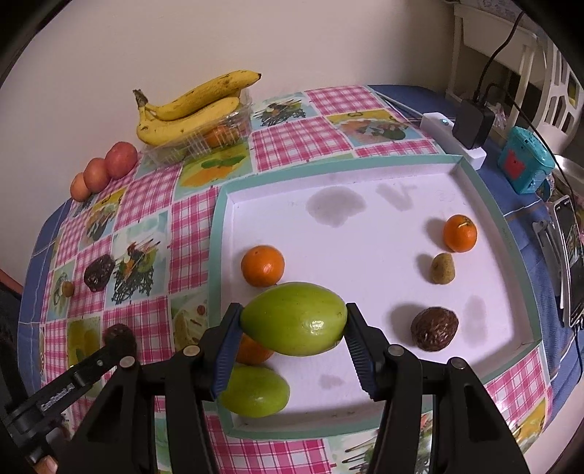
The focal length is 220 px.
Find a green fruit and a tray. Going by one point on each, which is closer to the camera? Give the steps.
Green fruit: at (294, 318), depth ~ 9.3 cm
Tray: at (215, 255), depth ~ 19.0 cm
Comparison: 9.3 < 19.0
Closer to the camera: green fruit
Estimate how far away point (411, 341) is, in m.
0.150
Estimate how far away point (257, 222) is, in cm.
22.4
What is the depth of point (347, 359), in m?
0.154
